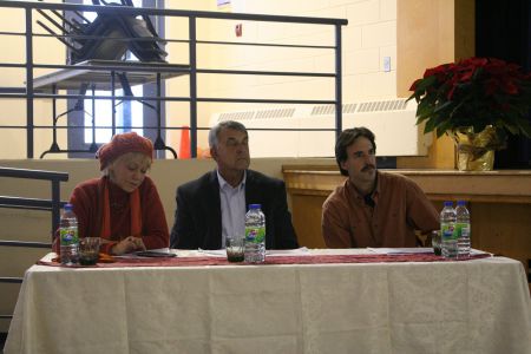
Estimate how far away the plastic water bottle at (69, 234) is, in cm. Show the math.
Endpoints: (68, 203), (68, 265)
True size ≈ 20.1 cm
Apparent size = 265 - 203 = 62 px
Focal length ≈ 930 px
Distance = focal length · true size / apparent size = 930 · 20.1 / 62 = 301.5 cm
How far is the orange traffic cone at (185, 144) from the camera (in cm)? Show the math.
Endpoints: (185, 126), (184, 159)
True size ≈ 31.8 cm
Apparent size = √((185 - 184)² + (159 - 126)²) = 33 px
Distance = focal length · true size / apparent size = 930 · 31.8 / 33 = 896.2 cm
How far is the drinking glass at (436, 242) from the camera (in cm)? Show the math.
Endpoints: (436, 230), (436, 255)
True size ≈ 8.5 cm
Apparent size = 255 - 230 = 25 px
Distance = focal length · true size / apparent size = 930 · 8.5 / 25 = 316.2 cm
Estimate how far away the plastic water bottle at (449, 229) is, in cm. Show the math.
Endpoints: (448, 200), (449, 257)
True size ≈ 18.7 cm
Apparent size = √((449 - 448)² + (257 - 200)²) = 57 px
Distance = focal length · true size / apparent size = 930 · 18.7 / 57 = 305.1 cm
